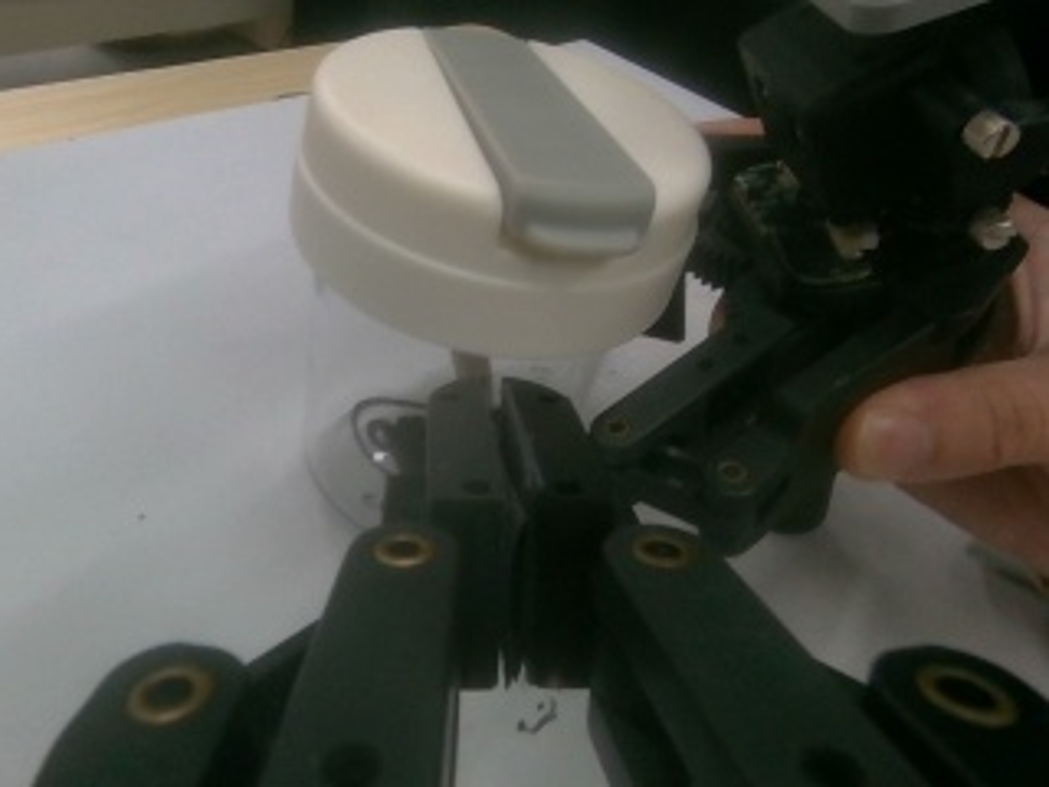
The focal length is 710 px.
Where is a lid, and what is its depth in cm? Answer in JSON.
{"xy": [503, 172], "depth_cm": 11.2}
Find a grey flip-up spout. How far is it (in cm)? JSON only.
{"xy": [575, 185], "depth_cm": 11.0}
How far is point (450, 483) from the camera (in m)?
0.083
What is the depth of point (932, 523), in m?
0.243
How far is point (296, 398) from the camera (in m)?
0.232
